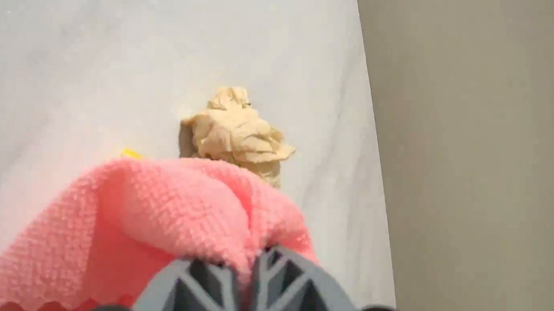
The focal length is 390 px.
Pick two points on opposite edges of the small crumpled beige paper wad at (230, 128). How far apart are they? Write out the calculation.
Actual size ≈ 6.2 cm
Edges: (189, 115), (294, 149)
Apparent size = sqrt((294 - 189)^2 + (149 - 115)^2) = 110 px
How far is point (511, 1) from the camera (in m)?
0.76
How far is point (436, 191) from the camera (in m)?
0.86
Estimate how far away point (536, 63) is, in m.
0.74
